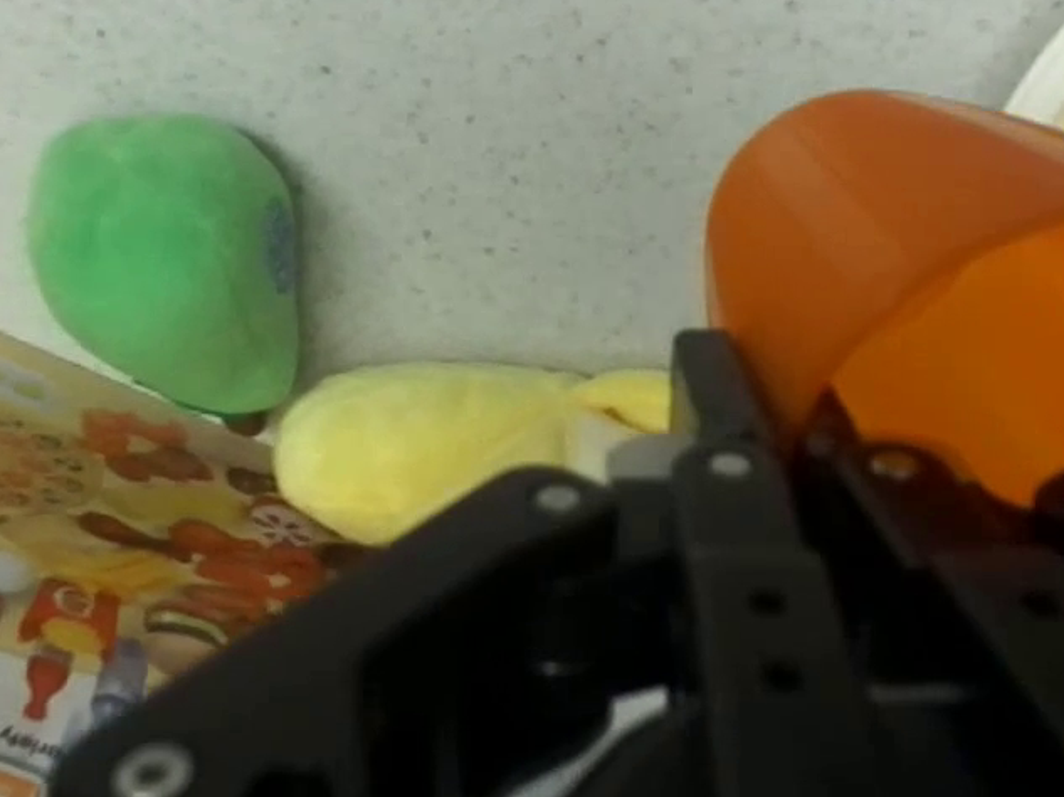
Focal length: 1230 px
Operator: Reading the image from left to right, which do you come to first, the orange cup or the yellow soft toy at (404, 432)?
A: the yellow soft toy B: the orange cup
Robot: A
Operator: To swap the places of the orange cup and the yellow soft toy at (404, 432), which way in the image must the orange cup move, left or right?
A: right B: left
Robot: B
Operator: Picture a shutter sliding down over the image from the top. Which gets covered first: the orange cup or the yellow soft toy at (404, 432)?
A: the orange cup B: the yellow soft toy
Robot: A
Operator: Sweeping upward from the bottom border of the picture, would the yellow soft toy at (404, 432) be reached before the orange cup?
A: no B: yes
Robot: B
